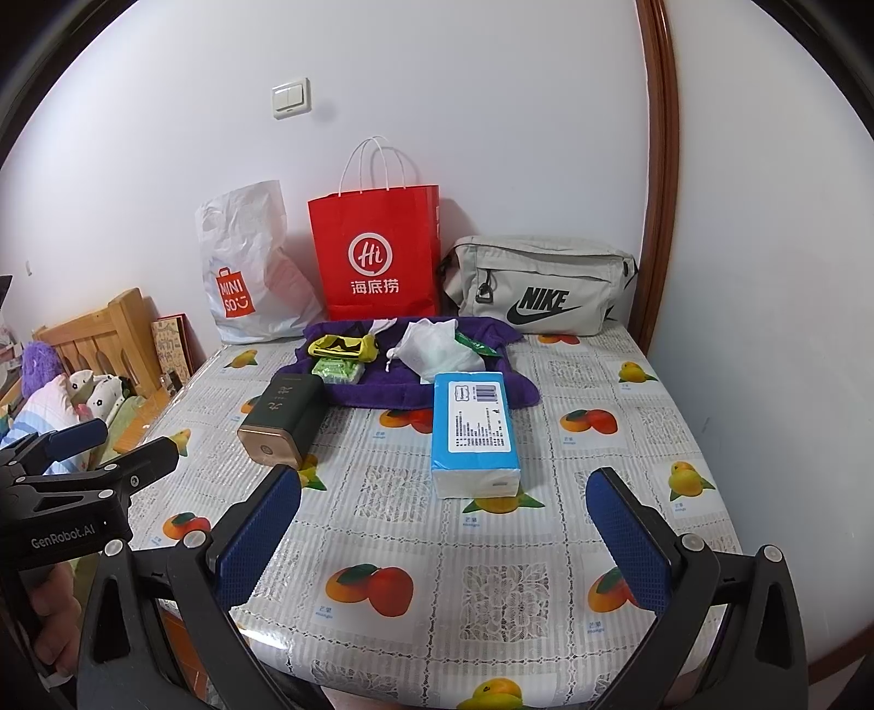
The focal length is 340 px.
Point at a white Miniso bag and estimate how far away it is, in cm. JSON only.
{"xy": [246, 268], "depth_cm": 52.0}
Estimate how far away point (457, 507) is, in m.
0.34
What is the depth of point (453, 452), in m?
0.33
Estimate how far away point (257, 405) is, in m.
0.39
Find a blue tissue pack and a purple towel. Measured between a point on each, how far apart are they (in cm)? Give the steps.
Blue tissue pack: pixel (474, 432), depth ≈ 35.2 cm
Purple towel: pixel (383, 391), depth ≈ 45.3 cm
Offset across the image ≈ 12.1 cm
Depth offset = 45.3 - 35.2 = 10.1 cm
Straight-line distance = sqrt(offset across the image^2 + depth offset^2) = sqrt(12.1^2 + 10.1^2) = 15.8 cm
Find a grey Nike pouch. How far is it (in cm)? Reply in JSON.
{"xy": [541, 284], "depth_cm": 58.1}
